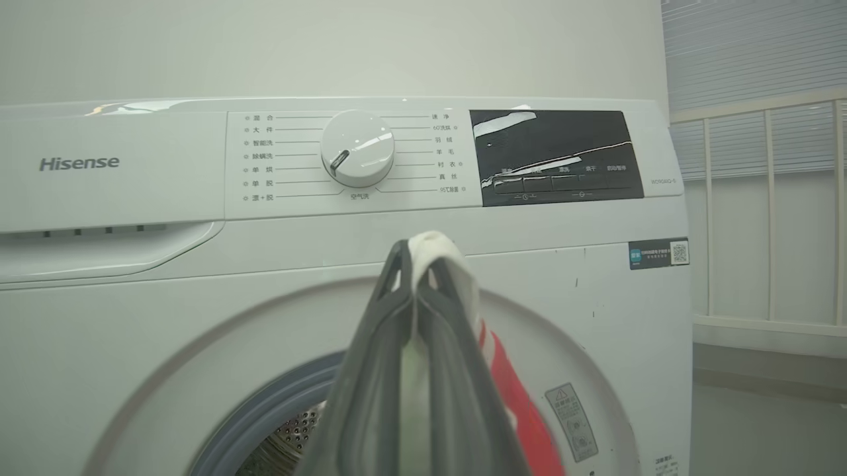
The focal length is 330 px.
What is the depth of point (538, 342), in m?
0.288
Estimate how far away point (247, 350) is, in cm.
25.2
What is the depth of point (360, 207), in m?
0.251
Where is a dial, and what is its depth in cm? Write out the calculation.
Pixel: (356, 148)
Opposite edges: (357, 110), (357, 187)
Apparent span = 187 - 110 = 77 px
True span: about 5.8 cm
Depth = focal length * true span / apparent span = 330 * 5.8 / 77 = 24.9 cm
